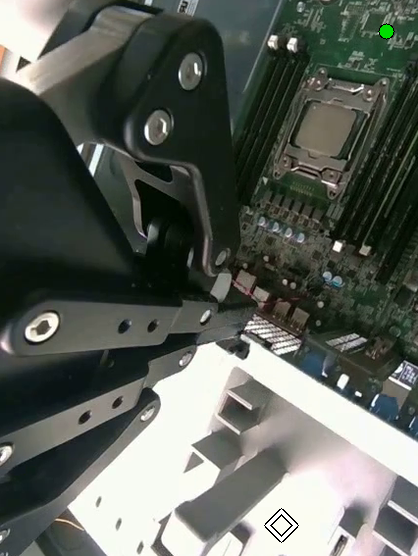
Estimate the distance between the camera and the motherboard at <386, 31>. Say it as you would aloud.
Thirty-two centimetres
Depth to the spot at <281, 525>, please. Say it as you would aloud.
Thirty-five centimetres
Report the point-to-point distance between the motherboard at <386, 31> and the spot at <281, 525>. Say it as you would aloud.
Forty-four centimetres
